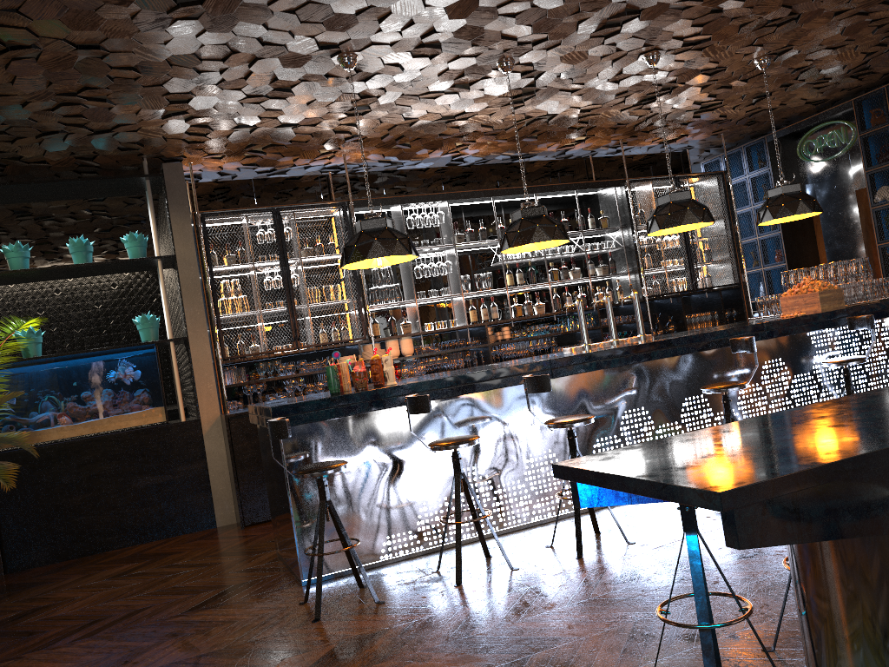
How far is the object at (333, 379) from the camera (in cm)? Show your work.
Edge pixels: (331, 359), (335, 395)
Actual size ~ 24.0 cm
Size in pixels = sqrt((335 - 331)**2 + (395 - 359)**2) = 36 px
Focal length ~ 770 px
Depth = focal length * actual size / size in pixels = 770 * 24.0 / 36 = 513.3 cm
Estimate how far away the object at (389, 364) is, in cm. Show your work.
Edge pixels: (389, 347), (394, 385)
Actual size ~ 26.8 cm
Size in pixels = sqrt((394 - 389)**2 + (385 - 347)**2) = 38 px
Depth = focal length * actual size / size in pixels = 770 * 26.8 / 38 = 543.1 cm
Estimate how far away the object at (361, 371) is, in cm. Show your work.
Edge pixels: (359, 355), (362, 390)
Actual size ~ 25.5 cm
Size in pixels = sqrt((362 - 359)**2 + (390 - 355)**2) = 35 px
Depth = focal length * actual size / size in pixels = 770 * 25.5 / 35 = 561.0 cm
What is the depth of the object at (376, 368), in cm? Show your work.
Edge pixels: (375, 350), (378, 388)
Actual size ~ 27.0 cm
Size in pixels = sqrt((378 - 375)**2 + (388 - 350)**2) = 38 px
Depth = focal length * actual size / size in pixels = 770 * 27.0 / 38 = 547.1 cm
